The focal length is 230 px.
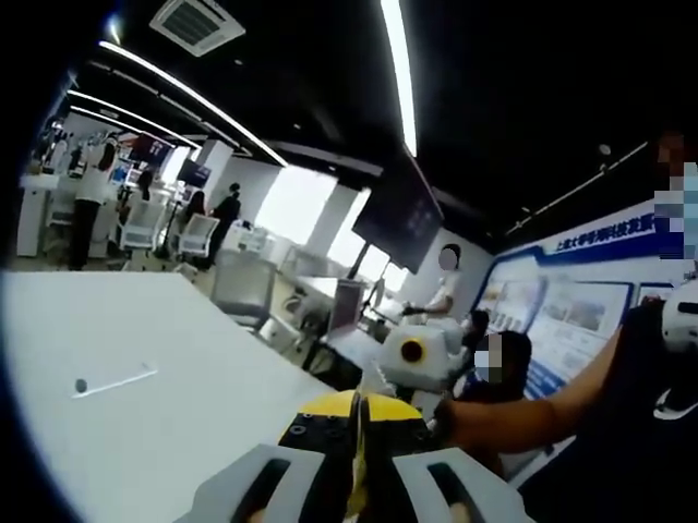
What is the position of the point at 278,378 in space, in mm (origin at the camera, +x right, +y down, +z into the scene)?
(-262, 298, 658)

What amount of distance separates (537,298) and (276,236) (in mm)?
5140

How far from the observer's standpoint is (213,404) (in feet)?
1.349

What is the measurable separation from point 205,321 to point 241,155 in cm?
666.1

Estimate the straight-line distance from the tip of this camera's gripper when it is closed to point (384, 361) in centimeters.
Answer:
9.6

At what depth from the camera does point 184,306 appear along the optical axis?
0.711m

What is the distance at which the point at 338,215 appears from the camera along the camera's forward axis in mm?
4887

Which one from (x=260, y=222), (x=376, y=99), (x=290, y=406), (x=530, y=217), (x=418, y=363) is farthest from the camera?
(x=260, y=222)

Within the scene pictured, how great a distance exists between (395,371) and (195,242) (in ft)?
10.105

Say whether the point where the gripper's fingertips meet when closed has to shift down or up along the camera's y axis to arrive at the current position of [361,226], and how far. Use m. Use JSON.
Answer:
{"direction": "up", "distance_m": 0.232}

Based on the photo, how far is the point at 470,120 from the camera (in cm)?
165.6

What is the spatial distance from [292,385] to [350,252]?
14.002ft

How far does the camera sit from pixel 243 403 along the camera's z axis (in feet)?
1.565

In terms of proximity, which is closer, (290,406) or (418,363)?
(418,363)

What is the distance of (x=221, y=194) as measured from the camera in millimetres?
5350

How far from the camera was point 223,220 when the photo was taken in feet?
9.477

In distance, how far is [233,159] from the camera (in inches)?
211.30

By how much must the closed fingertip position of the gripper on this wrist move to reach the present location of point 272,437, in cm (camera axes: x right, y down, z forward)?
(-20.4, 30.5, 29.8)

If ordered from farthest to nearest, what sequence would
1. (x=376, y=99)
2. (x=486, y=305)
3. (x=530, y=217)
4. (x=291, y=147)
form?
(x=291, y=147) > (x=486, y=305) > (x=530, y=217) > (x=376, y=99)

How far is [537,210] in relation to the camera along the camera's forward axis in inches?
94.60

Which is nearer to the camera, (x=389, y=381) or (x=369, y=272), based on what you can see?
(x=389, y=381)

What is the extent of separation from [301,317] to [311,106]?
2908 mm

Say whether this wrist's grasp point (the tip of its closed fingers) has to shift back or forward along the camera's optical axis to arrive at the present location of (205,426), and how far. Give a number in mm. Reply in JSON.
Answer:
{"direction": "forward", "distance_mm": 215}

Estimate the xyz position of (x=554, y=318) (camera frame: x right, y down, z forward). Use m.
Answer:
(1.673, 0.294, 1.462)

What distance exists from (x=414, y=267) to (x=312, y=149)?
3978 mm

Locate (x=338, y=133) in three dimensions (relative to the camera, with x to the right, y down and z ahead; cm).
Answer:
(-36.8, -246.6, 316.8)
